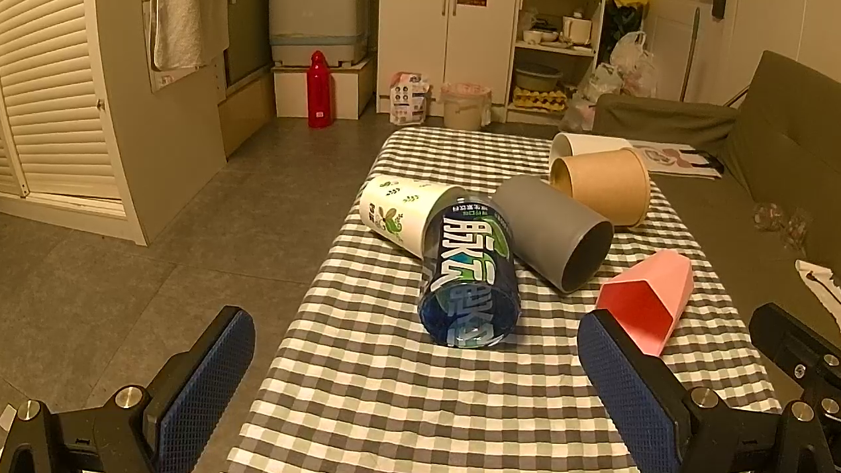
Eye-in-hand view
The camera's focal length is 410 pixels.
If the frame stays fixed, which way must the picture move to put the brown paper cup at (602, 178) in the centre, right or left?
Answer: Left.
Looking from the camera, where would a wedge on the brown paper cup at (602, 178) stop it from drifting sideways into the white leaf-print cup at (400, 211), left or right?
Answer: Left.
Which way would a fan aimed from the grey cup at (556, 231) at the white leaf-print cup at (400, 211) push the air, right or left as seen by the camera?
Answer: Left.
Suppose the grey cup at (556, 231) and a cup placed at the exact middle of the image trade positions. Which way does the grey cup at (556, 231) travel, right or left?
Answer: Left.
